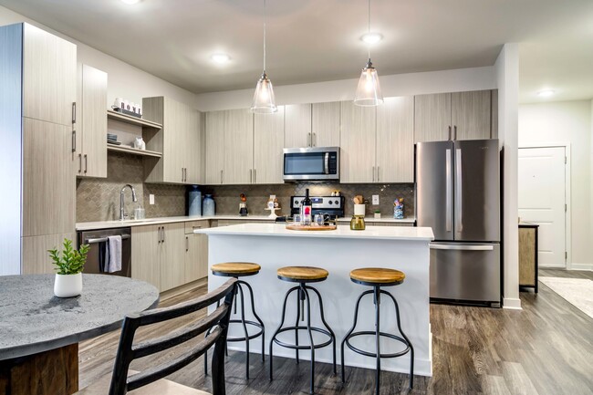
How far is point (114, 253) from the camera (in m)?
3.457
